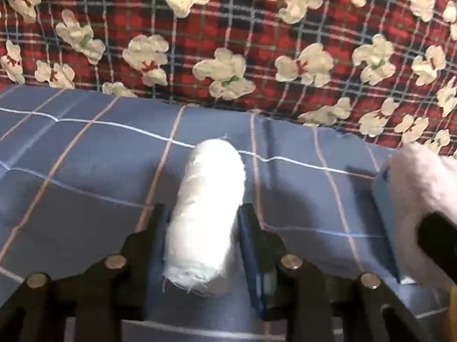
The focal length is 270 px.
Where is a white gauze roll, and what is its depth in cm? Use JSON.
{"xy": [211, 189], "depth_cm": 11.7}
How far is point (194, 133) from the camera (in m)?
0.294
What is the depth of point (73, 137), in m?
0.253
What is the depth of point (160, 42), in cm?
29.3
